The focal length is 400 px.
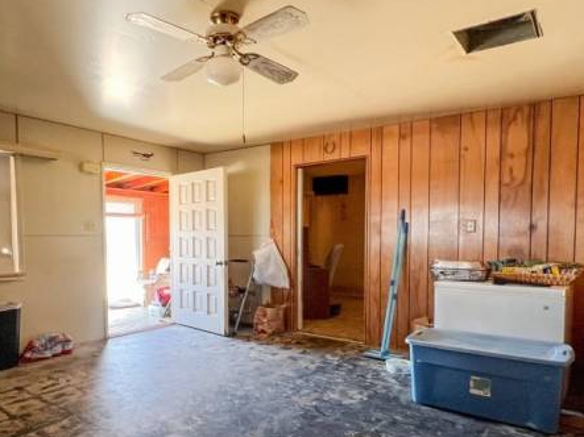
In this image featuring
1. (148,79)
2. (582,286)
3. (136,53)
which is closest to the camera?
(136,53)

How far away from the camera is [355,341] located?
464 centimetres

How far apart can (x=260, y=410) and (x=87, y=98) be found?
2990mm

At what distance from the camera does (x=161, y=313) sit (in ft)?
19.3

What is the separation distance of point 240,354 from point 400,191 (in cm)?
244

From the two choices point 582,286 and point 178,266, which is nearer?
point 582,286

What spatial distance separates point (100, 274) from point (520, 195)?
4447mm

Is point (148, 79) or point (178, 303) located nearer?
point (148, 79)

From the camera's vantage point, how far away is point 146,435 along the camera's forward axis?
2.25 meters

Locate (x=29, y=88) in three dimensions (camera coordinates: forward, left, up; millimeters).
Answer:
(3167, 2174, 1060)

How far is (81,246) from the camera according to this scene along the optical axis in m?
4.28

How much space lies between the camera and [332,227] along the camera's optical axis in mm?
8581

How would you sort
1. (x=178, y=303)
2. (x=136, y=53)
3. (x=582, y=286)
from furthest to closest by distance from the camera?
(x=178, y=303) > (x=582, y=286) > (x=136, y=53)

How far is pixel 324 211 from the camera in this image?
8596mm

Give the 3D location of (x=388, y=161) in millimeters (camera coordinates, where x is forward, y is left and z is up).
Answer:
(4587, -1020, 599)

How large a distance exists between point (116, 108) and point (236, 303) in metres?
2.95

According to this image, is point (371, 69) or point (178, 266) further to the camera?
point (178, 266)

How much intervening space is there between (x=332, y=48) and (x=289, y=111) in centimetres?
135

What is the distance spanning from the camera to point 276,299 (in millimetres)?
5219

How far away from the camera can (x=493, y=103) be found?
3.97 metres

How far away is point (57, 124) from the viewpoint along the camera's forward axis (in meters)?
4.15

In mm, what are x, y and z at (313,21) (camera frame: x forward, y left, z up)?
(2378, -98, 1090)

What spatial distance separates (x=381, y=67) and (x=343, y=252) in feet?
19.0
